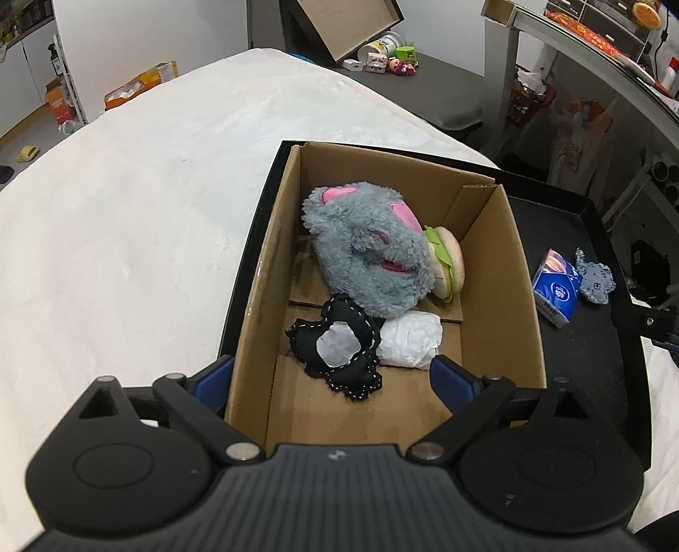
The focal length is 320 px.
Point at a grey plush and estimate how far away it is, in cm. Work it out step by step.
Pixel: (350, 229)
Opposite edges: (321, 266), (414, 230)
Span in the image = √((414 - 321)² + (266 - 230)²) = 100 px
True span ≈ 6.3 cm
Distance from the camera = focal length × true span / span in the image = 320 × 6.3 / 100 = 20.2 cm
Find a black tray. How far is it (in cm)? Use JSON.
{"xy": [597, 355], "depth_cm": 24.1}
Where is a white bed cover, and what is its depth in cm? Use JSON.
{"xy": [123, 230], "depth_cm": 27.7}
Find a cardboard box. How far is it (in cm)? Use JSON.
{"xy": [491, 332], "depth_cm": 19.4}
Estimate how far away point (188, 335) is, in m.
0.227
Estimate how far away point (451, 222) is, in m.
0.242
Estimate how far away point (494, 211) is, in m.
0.206
